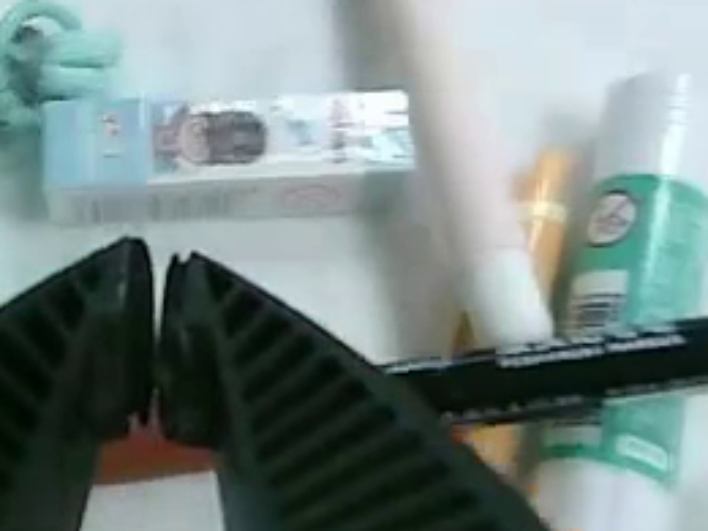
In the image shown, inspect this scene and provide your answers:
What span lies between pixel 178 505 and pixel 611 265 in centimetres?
7.5

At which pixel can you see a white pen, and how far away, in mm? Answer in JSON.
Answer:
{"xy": [409, 28], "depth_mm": 217}

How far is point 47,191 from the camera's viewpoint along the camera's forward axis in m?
0.191

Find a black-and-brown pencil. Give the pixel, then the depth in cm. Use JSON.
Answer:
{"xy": [682, 349], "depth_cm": 17.4}

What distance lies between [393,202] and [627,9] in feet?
0.215

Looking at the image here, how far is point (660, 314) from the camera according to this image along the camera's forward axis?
7.50 inches

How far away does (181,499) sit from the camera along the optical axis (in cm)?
18.6

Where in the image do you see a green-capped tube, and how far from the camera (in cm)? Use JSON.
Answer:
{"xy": [641, 273], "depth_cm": 19.2}

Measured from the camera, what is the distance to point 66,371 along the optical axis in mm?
115

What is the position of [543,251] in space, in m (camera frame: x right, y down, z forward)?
(0.029, -0.002, 0.197)

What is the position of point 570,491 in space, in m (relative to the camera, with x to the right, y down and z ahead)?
(0.030, 0.031, 0.179)

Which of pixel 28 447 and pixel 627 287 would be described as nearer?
pixel 28 447

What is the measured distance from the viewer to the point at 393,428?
109 millimetres

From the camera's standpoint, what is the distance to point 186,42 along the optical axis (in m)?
0.219

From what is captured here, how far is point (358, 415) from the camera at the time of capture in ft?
0.364

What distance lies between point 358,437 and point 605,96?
5.03 inches

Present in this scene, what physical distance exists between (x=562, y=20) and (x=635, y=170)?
4.2 cm

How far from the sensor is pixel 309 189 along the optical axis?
0.654 ft

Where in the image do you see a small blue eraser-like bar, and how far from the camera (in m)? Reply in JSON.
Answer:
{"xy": [224, 156], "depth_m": 0.195}

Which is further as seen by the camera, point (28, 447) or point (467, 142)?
point (467, 142)
